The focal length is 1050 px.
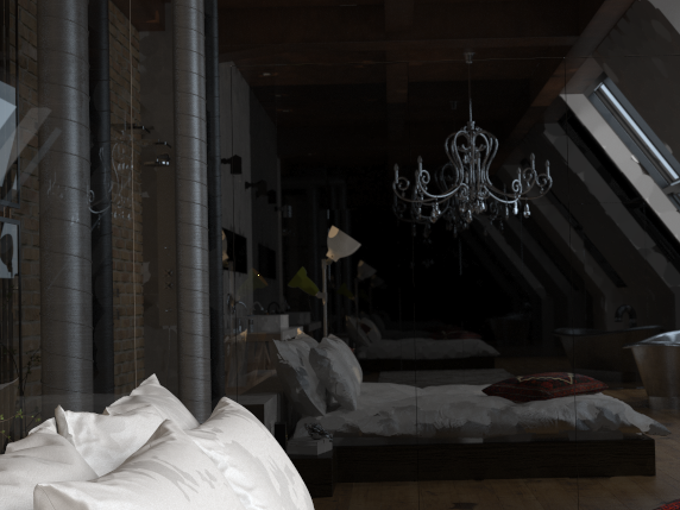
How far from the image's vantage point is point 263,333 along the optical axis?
442 centimetres

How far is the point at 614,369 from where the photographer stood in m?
4.34

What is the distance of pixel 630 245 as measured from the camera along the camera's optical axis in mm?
4364

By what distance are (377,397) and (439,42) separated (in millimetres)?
1516

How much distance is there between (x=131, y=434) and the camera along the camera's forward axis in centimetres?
222

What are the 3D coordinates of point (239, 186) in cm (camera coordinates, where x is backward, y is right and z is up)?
(-445, -42, 29)

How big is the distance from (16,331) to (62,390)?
0.37 metres

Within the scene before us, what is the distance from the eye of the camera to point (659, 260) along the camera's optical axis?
14.3ft

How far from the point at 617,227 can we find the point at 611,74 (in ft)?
2.12

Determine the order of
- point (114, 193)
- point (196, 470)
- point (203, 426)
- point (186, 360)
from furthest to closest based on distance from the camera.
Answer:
point (186, 360)
point (114, 193)
point (203, 426)
point (196, 470)

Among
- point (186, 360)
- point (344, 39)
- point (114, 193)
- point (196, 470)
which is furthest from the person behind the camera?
point (344, 39)

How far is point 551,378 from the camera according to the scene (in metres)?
4.36

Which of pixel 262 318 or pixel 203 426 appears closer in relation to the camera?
pixel 203 426

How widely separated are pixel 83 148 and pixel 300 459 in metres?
1.89

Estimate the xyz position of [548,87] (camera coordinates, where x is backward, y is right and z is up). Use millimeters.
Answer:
(-4409, 878, 705)

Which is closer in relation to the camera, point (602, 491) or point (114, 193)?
point (114, 193)

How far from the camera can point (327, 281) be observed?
4420 millimetres

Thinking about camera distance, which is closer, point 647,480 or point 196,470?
point 196,470

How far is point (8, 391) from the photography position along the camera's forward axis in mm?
2378

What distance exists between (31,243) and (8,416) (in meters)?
0.43

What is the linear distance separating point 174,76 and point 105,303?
54.3 inches

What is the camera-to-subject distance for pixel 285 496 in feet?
7.62

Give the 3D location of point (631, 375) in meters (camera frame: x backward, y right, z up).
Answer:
(-4.34, 1.22, -0.50)
